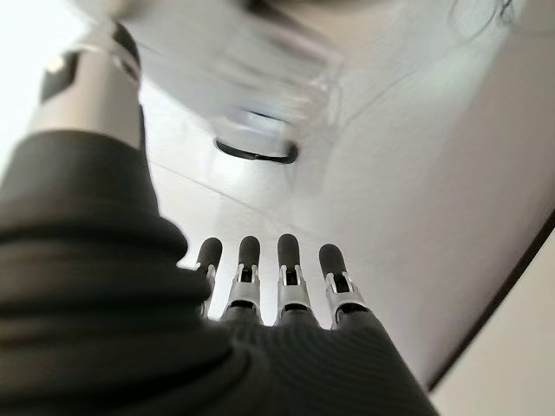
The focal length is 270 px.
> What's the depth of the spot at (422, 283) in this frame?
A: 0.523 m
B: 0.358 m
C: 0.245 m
B
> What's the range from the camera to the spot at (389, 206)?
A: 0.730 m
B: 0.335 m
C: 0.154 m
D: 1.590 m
B
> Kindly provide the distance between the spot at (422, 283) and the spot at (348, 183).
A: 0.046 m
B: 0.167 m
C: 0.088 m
B
